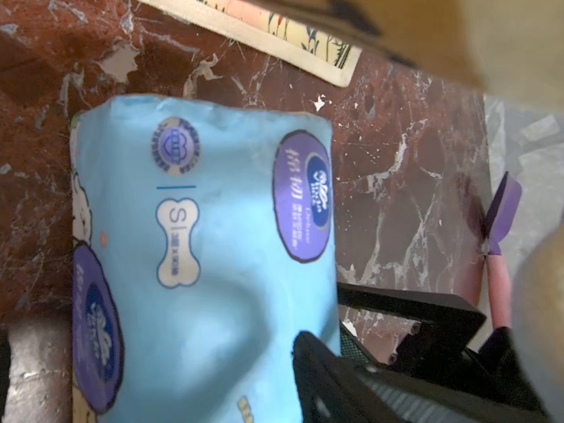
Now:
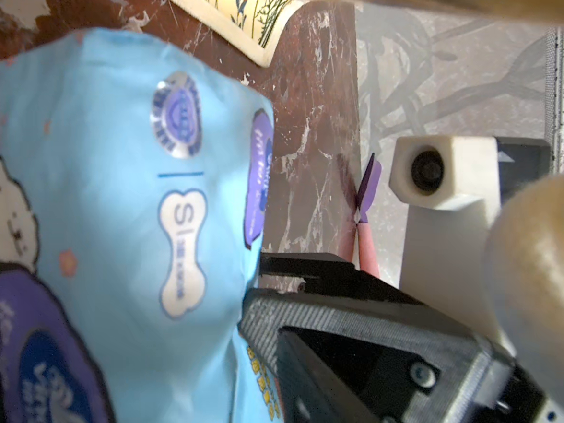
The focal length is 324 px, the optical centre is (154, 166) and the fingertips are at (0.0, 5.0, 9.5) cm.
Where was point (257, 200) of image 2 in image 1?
[299, 214]
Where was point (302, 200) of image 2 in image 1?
[397, 222]
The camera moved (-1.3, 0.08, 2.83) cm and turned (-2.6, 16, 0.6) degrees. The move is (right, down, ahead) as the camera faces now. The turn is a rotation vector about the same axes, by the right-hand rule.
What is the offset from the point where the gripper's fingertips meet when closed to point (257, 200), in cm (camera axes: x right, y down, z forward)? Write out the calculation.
In image 1: (299, 214)
Lens distortion: small
With the camera's turn undone = (299, 214) rotated by (2.6, -16, -0.6) degrees = (200, 195)
Disparity in x = 200 − 257 = -57 px
Pixels from centre = 200 − 154 = 46 px
Depth = (focal length × move right − pixels from centre × move ahead) / disparity = (324 × (-1.3) − 46 × 2.83) / (-57) = (-421.2 − 130.18) / (-57) = -551.38 / (-57) = 9.7 cm
Right of the camera = (x − centre x) × depth / focal length = (257 − 154) × 9.7 / 324 = 3.1 cm
Down from the camera = (y − centre y) × depth / focal length = (200 − 166) × 9.7 / 324 = 1.0 cm
Offset = (right, down, depth) − fingertips = (3.1, 1.0, 9.7) − (0.0, 5.0, 9.5) = (3.1, -4.0, 0.2) cm
Would closing now pinch that exact spot? no
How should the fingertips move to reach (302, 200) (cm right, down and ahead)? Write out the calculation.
In image 1: (397, 222)
Lens distortion: small
With the camera's turn undone = (397, 222) rotated by (2.6, -16, -0.6) degrees = (277, 198)
Disparity in x = 277 − 302 = -25 px
Pixels from centre = 277 − 154 = 123 px
Depth = (focal length × move right − pixels from centre × move ahead) / disparity = (324 × (-1.3) − 123 × 2.83) / (-25) = (-421.2 − 348.09) / (-25) = -769.29 / (-25) = 30.8 cm
Right of the camera ≈ 14.2 cm
Down from the camera ≈ 3.0 cm
Offset = (right, down, depth) − fingertips = (14.2, 3.0, 30.8) − (0.0, 5.0, 9.5) = (14.2, -2.0, 21.3) cm
Would closing now pinch that exact spot? no
